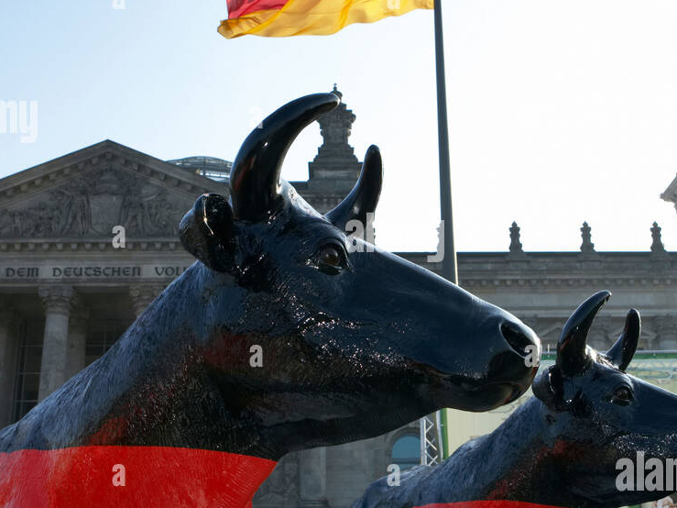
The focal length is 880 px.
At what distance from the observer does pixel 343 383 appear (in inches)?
91.0

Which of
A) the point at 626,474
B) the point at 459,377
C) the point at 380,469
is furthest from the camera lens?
the point at 380,469

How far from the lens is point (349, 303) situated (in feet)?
7.70

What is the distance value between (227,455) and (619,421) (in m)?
2.76

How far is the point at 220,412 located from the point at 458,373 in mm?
664

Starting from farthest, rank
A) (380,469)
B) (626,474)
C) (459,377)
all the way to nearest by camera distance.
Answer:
(380,469) → (626,474) → (459,377)

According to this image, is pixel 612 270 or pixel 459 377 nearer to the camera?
pixel 459 377

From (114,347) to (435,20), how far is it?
12.1 m

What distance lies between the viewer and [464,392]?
2.15 m

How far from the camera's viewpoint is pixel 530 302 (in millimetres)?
44747

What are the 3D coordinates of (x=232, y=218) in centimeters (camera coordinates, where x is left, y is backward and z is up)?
(28, -238, 9)

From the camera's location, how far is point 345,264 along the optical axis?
241cm

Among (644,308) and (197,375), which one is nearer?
(197,375)

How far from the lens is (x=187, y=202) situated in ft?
145

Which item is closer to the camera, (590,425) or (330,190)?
(590,425)

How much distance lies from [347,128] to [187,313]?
4903cm

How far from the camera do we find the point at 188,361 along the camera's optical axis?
240cm

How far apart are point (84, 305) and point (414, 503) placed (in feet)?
137

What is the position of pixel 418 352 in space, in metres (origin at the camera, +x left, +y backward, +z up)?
(-0.20, -2.22, -0.25)

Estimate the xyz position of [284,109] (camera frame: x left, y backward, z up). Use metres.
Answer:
(0.13, -2.22, 0.36)

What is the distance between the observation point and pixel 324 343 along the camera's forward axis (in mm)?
2319

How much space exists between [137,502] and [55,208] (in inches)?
1754

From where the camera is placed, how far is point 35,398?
45.1 m
